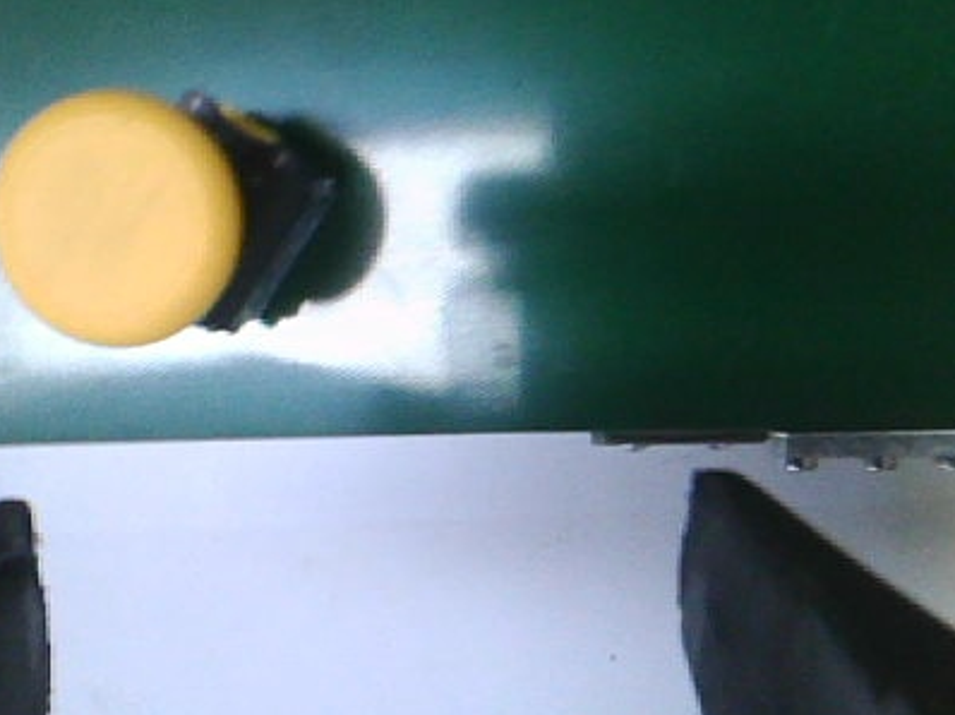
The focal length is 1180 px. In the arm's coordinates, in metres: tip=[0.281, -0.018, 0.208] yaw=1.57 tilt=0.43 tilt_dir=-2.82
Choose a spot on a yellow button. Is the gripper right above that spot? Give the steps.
Yellow button: pixel (113, 209)
Going straight down, the gripper lands at: (465, 444)
Error right in the image: about -0.046 m
Error up in the image: about 0.043 m
Image right, in the arm's axes = (cos(yaw), sin(yaw)) = (cos(1.57), sin(1.57)) = (0.001, 1.000)
Image up, in the arm's axes = (-sin(yaw), cos(yaw)) = (-1.000, 0.001)
Move = error right * image right + error up * image up = -0.046 * (0.001, 1.000) + 0.043 * (-1.000, 0.001) = (-0.043, -0.046) m
Target = tip + move = (0.281, -0.018) + (-0.043, -0.046) = (0.238, -0.064) m
Length of the move = sqrt((-0.043)^2 + (-0.046)^2) = 0.063 m
Lined up (within 0.02 m)? 0.063 >= 0.02, so no
